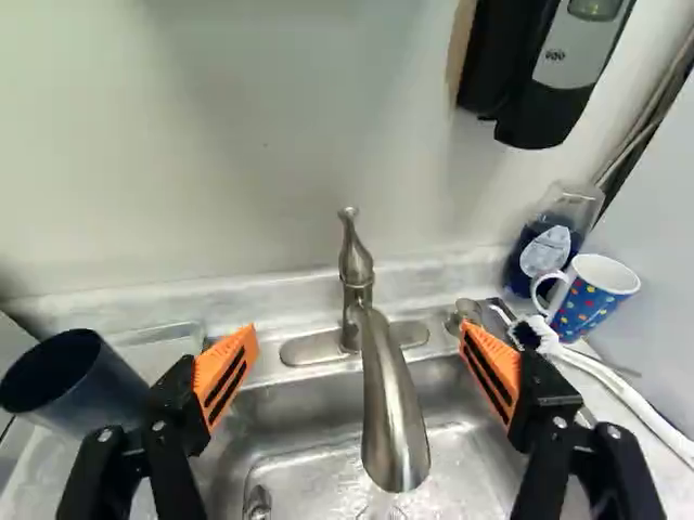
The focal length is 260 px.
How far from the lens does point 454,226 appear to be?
0.47 m

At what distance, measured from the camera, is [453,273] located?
510 mm

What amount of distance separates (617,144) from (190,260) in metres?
0.73

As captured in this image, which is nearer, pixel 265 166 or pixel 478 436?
pixel 265 166

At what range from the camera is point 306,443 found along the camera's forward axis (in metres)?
0.47

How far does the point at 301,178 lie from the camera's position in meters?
0.36

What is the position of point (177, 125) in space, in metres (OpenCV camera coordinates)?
(-0.206, -0.169, 0.293)

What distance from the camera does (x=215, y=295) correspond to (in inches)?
17.17

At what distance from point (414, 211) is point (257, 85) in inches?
10.89

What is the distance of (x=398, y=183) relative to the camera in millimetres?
393

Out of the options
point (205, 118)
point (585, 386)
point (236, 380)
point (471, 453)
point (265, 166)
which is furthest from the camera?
point (471, 453)

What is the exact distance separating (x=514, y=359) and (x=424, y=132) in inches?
12.53

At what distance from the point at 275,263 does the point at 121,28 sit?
12.56 inches

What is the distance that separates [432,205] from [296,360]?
34.2 cm

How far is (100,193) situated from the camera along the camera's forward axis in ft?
1.06

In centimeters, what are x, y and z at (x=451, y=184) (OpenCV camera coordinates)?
(15.1, -13.9, 41.2)

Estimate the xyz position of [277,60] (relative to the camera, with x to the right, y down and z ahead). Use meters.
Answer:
(-0.085, -0.226, 0.272)

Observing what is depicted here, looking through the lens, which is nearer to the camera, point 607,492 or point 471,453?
point 607,492

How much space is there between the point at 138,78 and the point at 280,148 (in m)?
0.15

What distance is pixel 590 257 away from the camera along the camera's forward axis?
0.42 meters

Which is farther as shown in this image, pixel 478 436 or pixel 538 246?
pixel 478 436

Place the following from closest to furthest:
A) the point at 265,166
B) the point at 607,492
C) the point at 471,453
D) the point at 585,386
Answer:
the point at 607,492 < the point at 265,166 < the point at 585,386 < the point at 471,453

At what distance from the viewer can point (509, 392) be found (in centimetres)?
12.3
